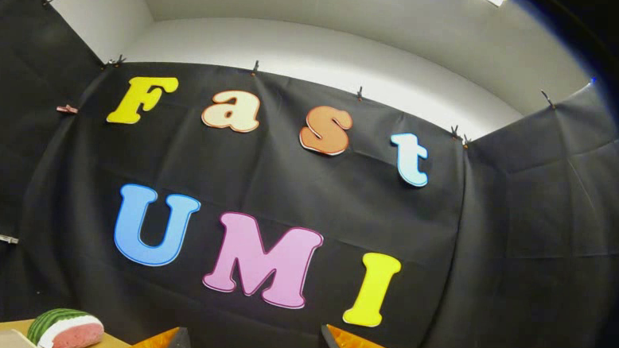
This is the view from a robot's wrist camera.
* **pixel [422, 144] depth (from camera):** 110 centimetres.
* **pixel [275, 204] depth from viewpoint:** 85 centimetres.
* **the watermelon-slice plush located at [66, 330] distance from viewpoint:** 31 centimetres.
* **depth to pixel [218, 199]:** 83 centimetres.
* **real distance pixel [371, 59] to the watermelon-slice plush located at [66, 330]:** 193 centimetres.
